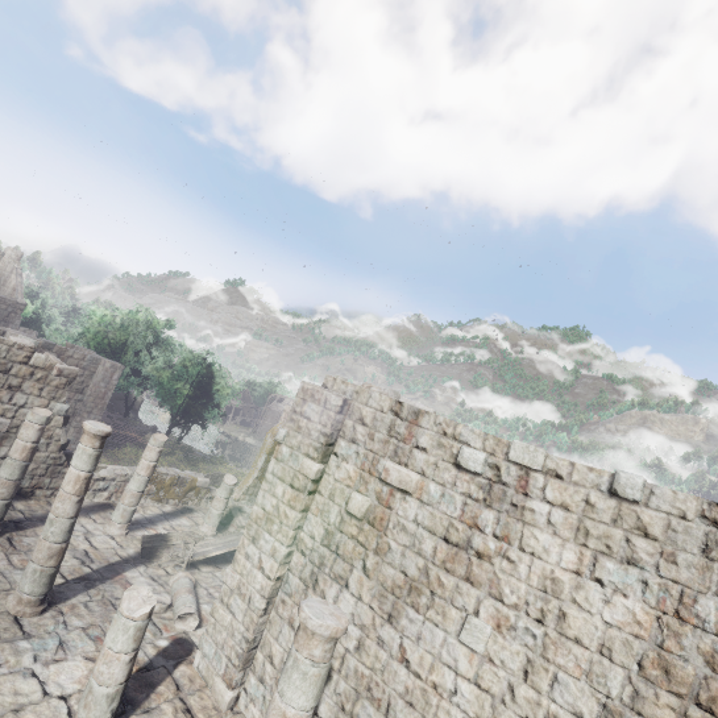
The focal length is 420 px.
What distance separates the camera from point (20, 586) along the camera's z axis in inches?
342

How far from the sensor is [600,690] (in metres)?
5.75

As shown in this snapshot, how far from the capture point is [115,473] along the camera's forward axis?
15.9 metres

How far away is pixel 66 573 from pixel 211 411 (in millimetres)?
23497

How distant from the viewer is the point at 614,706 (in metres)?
5.63

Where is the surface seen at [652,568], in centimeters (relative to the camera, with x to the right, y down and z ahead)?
(397, 284, 584)

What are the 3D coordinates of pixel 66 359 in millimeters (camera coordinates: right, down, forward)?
(-17064, 36, 24316)

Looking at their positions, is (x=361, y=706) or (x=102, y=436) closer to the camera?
(x=361, y=706)

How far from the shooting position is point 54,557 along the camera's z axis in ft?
29.1

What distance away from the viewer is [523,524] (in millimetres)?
6836

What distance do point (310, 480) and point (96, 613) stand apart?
5962 mm

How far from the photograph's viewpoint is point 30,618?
8669 mm

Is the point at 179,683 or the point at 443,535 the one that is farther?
the point at 179,683

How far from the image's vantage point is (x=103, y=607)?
987cm

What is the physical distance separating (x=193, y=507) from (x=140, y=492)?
5196mm

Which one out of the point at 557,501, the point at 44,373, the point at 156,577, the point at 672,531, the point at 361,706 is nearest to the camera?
the point at 672,531

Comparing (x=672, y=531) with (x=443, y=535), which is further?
(x=443, y=535)

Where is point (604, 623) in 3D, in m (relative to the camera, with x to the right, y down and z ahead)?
(3.36, 3.64, 5.93)

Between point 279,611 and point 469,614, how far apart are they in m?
4.01

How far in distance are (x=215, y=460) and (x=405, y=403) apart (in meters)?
35.9

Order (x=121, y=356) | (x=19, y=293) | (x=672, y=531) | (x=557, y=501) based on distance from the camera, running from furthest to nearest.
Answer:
(x=19, y=293), (x=121, y=356), (x=557, y=501), (x=672, y=531)

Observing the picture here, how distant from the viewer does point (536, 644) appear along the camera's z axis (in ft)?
20.6

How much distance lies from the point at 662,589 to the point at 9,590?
40.4 ft
